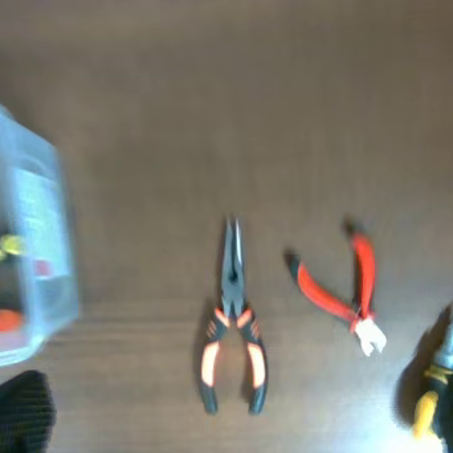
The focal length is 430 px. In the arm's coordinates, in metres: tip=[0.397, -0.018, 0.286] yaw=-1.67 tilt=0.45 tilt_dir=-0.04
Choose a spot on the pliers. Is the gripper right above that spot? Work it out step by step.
Pliers: pixel (235, 311)
Where the gripper would land: (254, 284)
Gap right in the image: about -0.017 m
Gap up in the image: about -0.024 m
Image right, in the arm's axes = (cos(yaw), sin(yaw)) = (cos(-1.67), sin(-1.67)) = (-0.099, -0.995)
Image up, in the arm's axes = (-sin(yaw), cos(yaw)) = (0.995, -0.099)
Move = gap right * image right + gap up * image up = -0.017 * (-0.099, -0.995) + (-0.024) * (0.995, -0.099) = (-0.022, 0.019) m
Goal = tip + move = (0.397, -0.018) + (-0.022, 0.019) = (0.375, 0.001) m
Length of the move = sqrt((-0.022)^2 + 0.019^2) = 0.029 m
Lined up (within 0.02 m)? 0.029 >= 0.02, so no
